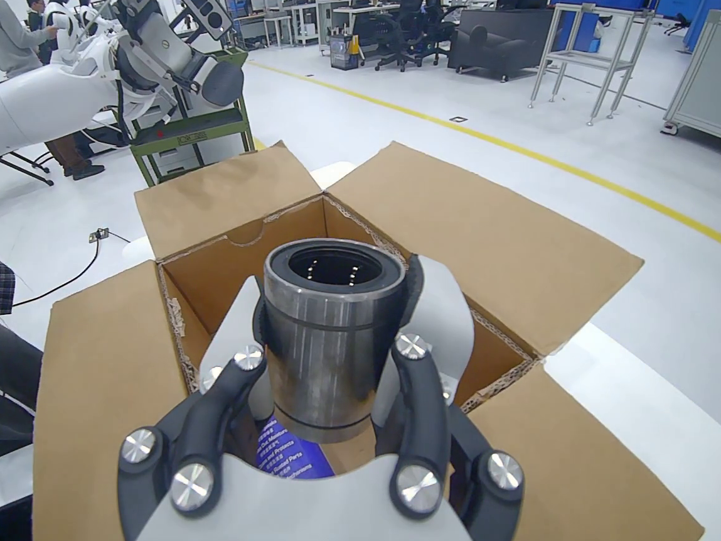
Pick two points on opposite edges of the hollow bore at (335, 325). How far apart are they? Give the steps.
Real size: about 8.0 cm
Edge pixels: (333, 239), (339, 441)
Apparent size = sqrt((339 - 333)^2 + (441 - 239)^2) = 202 px
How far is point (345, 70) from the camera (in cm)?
360.9
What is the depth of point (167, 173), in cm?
175.0
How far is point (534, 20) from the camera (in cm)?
250.1
